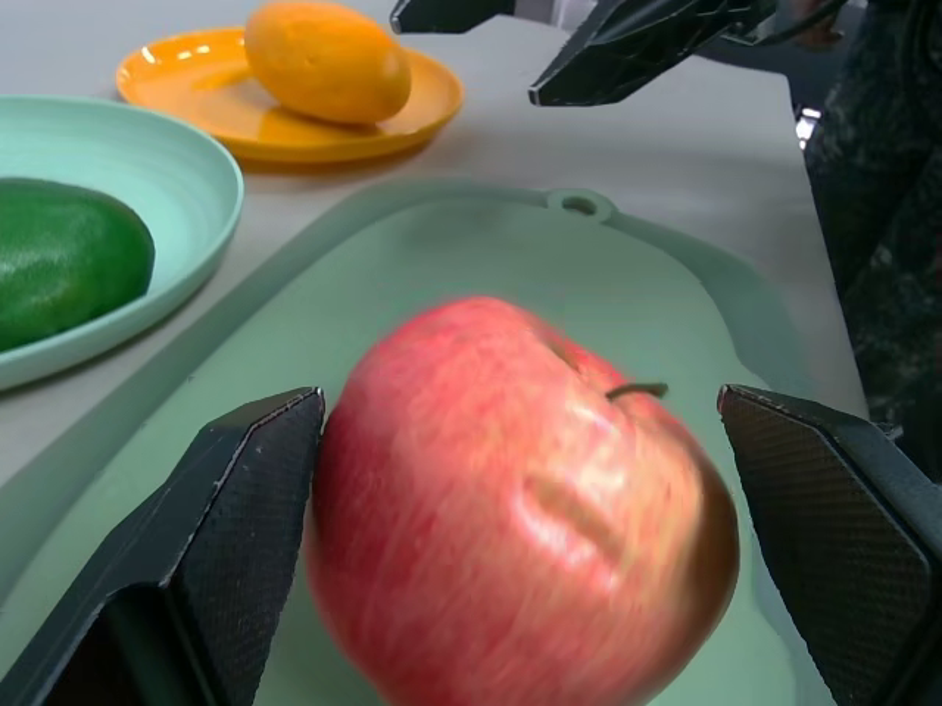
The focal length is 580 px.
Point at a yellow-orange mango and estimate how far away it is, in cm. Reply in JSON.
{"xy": [328, 59], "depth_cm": 30.2}
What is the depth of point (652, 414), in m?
0.095
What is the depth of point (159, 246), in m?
0.232
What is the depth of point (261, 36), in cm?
30.4
